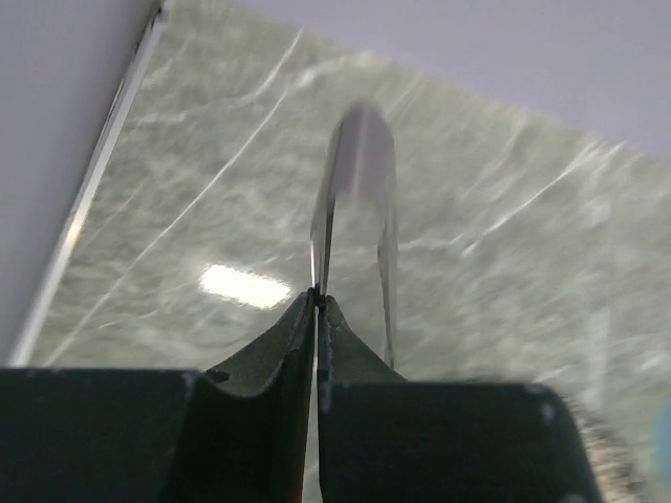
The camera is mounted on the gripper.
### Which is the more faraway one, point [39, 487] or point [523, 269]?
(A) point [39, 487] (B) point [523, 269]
(B) point [523, 269]

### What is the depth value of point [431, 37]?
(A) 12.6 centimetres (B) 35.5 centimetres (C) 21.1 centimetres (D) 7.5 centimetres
(B) 35.5 centimetres

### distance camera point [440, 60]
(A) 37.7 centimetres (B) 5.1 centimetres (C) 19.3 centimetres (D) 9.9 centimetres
(A) 37.7 centimetres

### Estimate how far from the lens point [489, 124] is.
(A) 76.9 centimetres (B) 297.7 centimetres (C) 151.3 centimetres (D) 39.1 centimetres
(D) 39.1 centimetres

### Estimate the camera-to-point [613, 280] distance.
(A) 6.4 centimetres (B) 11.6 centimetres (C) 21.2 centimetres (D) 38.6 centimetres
(D) 38.6 centimetres

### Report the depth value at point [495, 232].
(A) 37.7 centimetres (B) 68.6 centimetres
(A) 37.7 centimetres

